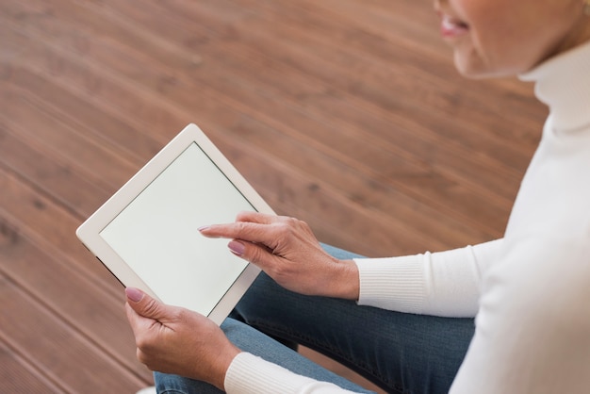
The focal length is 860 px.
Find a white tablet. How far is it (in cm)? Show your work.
Pixel: (172, 226)
Edge pixels: (174, 303), (189, 124)
Span in the image = √((189 - 174)² + (303 - 124)²) = 180 px
Real span ≈ 20.5 cm
Distance = focal length × real span / span in the image = 860 × 20.5 / 180 = 97.9 cm
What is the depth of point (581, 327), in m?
0.710
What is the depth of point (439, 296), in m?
0.990
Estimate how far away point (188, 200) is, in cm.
100.2
